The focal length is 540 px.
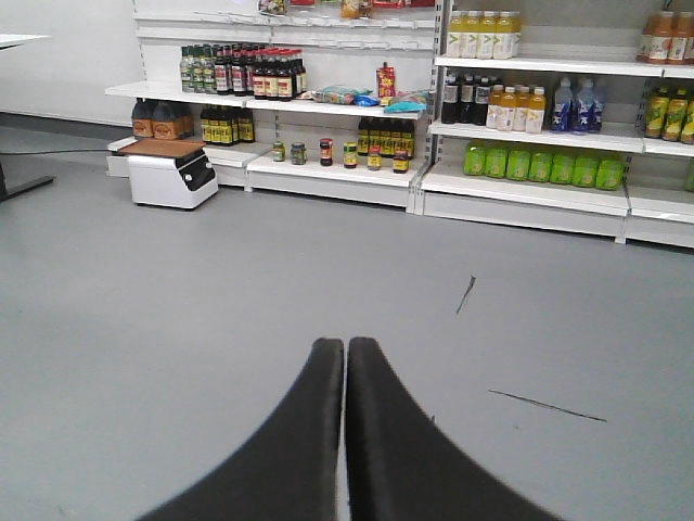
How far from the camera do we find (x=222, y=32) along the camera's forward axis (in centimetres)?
304.6

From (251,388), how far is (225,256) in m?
0.871

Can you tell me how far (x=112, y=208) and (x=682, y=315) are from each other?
8.312ft

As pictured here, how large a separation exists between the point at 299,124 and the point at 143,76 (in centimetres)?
108.3

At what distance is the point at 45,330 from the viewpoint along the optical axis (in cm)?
177.7

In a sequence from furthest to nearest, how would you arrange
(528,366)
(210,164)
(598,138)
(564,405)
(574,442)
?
1. (210,164)
2. (598,138)
3. (528,366)
4. (564,405)
5. (574,442)

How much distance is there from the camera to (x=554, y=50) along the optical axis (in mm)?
2567

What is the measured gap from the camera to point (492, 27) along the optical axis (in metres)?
2.333

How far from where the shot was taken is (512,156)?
8.521 ft

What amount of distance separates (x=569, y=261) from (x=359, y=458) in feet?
7.722

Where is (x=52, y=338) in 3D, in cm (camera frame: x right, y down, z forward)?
(-93.4, 30.2, 174.0)

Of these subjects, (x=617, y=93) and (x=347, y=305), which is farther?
(x=617, y=93)

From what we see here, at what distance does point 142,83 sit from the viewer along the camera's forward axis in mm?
3346

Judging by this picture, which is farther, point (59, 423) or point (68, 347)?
point (68, 347)

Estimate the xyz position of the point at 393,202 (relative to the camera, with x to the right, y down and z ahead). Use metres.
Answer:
(0.242, -0.205, 2.655)

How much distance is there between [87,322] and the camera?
5.962ft

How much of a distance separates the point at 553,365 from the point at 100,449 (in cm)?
125.0

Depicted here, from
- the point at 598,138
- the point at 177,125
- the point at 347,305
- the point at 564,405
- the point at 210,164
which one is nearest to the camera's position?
the point at 564,405

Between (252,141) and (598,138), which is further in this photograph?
(252,141)

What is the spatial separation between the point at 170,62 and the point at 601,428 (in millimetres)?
2967

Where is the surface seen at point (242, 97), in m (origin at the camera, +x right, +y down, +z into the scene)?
(-0.550, -0.794, 2.914)

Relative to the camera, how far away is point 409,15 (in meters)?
2.704

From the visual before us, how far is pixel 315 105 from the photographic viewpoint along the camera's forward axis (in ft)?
8.838
